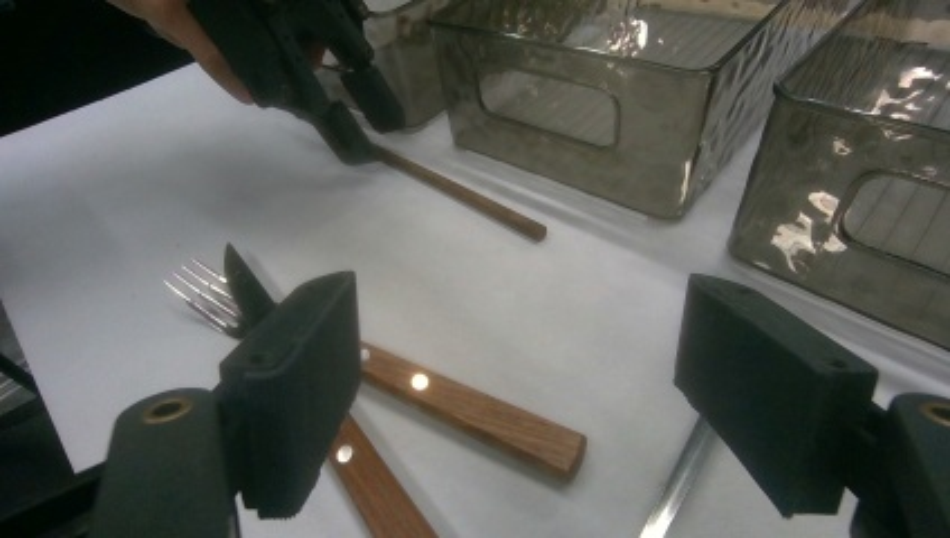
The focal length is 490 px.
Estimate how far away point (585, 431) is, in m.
0.17
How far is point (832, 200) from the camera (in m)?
0.17
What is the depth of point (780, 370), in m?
0.07
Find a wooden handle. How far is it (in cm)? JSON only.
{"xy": [536, 440], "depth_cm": 16.0}
